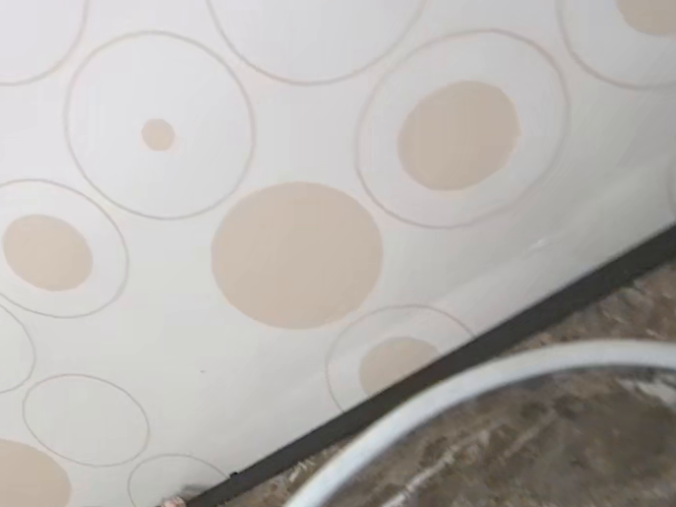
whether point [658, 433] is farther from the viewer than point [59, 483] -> No
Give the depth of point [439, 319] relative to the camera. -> 44.2 cm
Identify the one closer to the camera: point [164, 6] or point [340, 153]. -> Point [164, 6]
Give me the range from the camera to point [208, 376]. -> 46.6 cm
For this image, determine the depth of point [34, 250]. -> 39.5 cm
